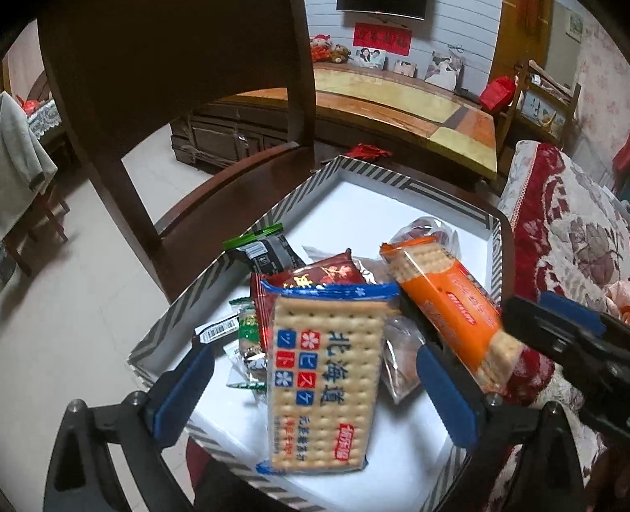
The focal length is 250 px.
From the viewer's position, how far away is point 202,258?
0.246m

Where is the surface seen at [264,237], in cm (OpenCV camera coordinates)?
(-4.4, -1.6, 21.6)

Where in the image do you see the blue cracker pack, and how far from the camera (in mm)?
(322, 376), 111 mm

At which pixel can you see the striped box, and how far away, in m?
(318, 208), 0.290 m

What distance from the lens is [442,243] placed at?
0.199 metres

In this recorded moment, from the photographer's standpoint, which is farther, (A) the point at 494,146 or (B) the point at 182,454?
(A) the point at 494,146

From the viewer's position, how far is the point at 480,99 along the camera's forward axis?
1043 mm

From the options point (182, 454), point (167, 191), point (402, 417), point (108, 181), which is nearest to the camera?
point (402, 417)

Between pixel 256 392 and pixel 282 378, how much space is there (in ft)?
0.154

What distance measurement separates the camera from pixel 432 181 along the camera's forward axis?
34.8 cm

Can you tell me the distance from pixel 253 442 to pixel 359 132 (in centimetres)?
61.5

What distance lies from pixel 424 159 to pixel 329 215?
0.355 m

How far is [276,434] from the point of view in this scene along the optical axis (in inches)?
4.19

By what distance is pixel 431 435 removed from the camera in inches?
5.18

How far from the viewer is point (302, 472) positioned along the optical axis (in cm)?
11.8

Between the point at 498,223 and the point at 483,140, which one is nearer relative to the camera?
the point at 498,223

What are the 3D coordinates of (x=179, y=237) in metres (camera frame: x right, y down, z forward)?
(-0.159, -0.024, 0.265)

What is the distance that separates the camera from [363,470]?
118 mm

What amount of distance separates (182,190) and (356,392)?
1.212 meters
